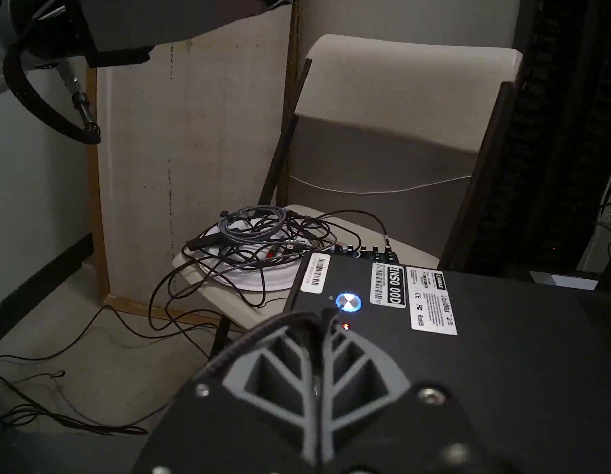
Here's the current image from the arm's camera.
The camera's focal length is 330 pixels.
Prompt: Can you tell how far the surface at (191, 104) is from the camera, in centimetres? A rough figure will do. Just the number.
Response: 90

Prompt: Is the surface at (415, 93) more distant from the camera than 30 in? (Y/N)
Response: N.

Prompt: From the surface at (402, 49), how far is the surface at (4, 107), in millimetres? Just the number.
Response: 1148

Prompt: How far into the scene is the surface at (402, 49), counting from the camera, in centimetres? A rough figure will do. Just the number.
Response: 67

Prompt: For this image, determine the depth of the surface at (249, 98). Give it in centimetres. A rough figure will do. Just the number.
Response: 87

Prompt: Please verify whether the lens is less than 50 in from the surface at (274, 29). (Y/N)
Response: Y.

